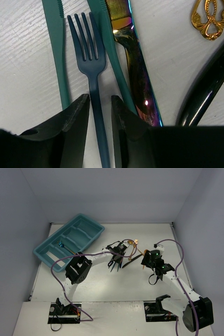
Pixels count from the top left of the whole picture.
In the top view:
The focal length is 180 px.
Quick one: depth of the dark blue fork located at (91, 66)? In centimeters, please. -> 14.0cm
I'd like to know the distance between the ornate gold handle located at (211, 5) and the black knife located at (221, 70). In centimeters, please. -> 4.6cm
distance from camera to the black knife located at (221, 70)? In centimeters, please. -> 13.3cm
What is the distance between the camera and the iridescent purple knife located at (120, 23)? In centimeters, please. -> 12.8cm
